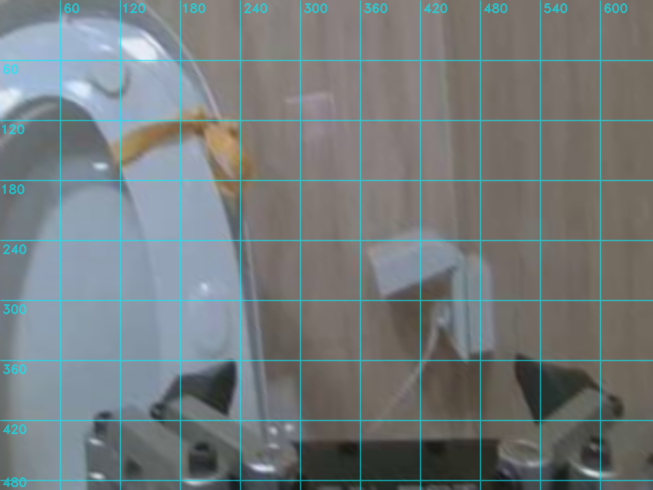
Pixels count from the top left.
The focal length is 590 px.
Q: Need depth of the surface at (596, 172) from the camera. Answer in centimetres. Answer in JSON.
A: {"answer_cm": 51.2}
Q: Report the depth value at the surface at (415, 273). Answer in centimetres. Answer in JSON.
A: {"answer_cm": 76.5}
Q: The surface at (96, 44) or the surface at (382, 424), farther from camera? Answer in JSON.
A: {"answer": "surface at (382, 424)"}
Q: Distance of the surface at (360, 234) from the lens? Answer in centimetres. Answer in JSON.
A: {"answer_cm": 86.2}
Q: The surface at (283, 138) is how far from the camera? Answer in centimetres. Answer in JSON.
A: {"answer_cm": 85.9}
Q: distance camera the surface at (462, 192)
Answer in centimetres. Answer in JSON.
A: {"answer_cm": 86.6}
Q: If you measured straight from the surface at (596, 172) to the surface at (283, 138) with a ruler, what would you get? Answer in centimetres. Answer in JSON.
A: {"answer_cm": 46.8}
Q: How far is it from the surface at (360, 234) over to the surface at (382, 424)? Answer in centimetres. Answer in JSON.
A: {"answer_cm": 21.1}
